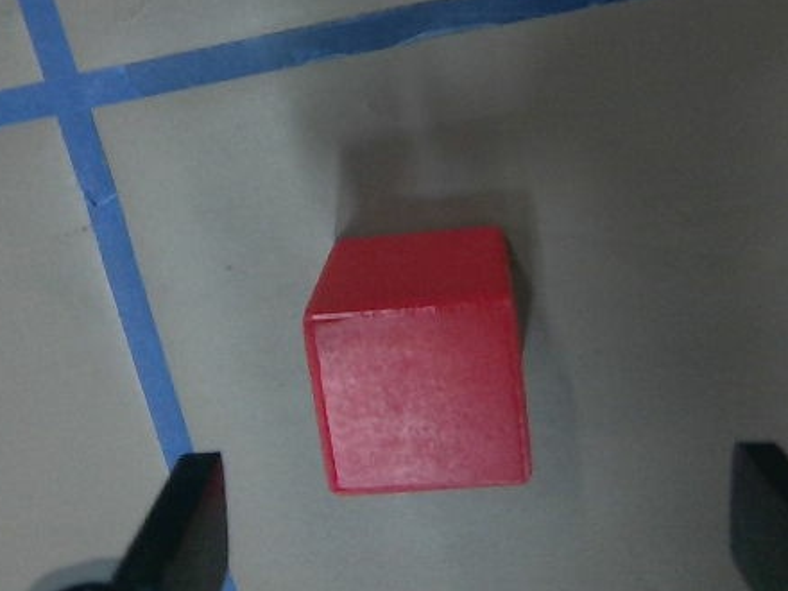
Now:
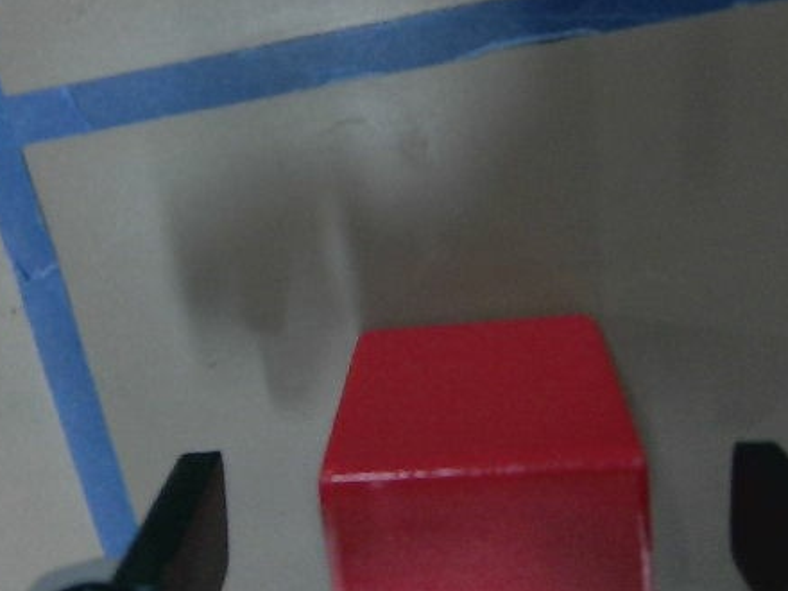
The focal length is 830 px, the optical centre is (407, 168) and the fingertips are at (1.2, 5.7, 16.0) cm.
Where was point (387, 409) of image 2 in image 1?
[351, 280]
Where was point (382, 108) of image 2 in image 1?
[345, 80]
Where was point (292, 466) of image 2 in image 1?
[288, 341]
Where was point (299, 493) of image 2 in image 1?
[293, 360]
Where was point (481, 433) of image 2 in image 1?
[413, 290]
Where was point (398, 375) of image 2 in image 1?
[360, 262]
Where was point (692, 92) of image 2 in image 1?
[563, 67]
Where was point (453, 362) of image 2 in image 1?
[399, 253]
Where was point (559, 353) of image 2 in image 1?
[472, 247]
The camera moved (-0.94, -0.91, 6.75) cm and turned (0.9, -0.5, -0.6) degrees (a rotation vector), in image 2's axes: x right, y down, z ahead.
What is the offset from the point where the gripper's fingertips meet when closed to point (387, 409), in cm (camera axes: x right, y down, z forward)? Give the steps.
Match in image 1: (351, 280)
Lens distortion: small
Corrected for the turn = (351, 280) rotated by (-0.9, 0.5, 0.6) degrees = (357, 293)
Disparity in y = 293 − 409 = -116 px
Pixels from centre = 293 − 168 = 125 px
Depth = (focal length × move down − pixels from centre × move ahead) ÷ disparity = (830 × (-0.91) − 125 × 6.75) ÷ (-116) = (-755.3 − 843.75) ÷ (-116) = -1599.05 ÷ (-116) = 13.8 cm
Right of the camera = (x − centre x) × depth ÷ focal length = (387 − 407) × 13.8 ÷ 830 = -0.3 cm
Down from the camera = (y − centre y) × depth ÷ focal length = (409 − 168) × 13.8 ÷ 830 = 4.0 cm
From the fingertips = (right, down, depth) − fingertips = (-0.3, 4.0, 13.8) − (1.2, 5.7, 16.0) = (-1.5, -1.7, -2.2) cm
Between the fingers? no
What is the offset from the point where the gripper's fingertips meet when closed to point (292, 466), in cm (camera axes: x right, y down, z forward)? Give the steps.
Match in image 1: (288, 341)
Lens distortion: small
Corrected for the turn = (288, 341) rotated by (-0.9, 0.5, 0.6) degrees = (293, 353)
Disparity in y = 353 − 466 = -113 px
Pixels from centre = 353 − 168 = 185 px
Depth = (focal length × move down − pixels from centre × move ahead) ÷ disparity = (830 × (-0.91) − 185 × 6.75) ÷ (-113) = (-755.3 − 1248.75) ÷ (-113) = -2004.05 ÷ (-113) = 17.7 cm
Right of the camera = (x − centre x) × depth ÷ focal length = (292 − 407) × 17.7 ÷ 830 = -2.5 cm
Down from the camera = (y − centre y) × depth ÷ focal length = (466 − 168) × 17.7 ÷ 830 = 6.4 cm
From the fingertips = (right, down, depth) − fingertips = (-2.5, 6.4, 17.7) − (1.2, 5.7, 16.0) = (-3.7, 0.7, 1.7) cm
Between the fingers? no
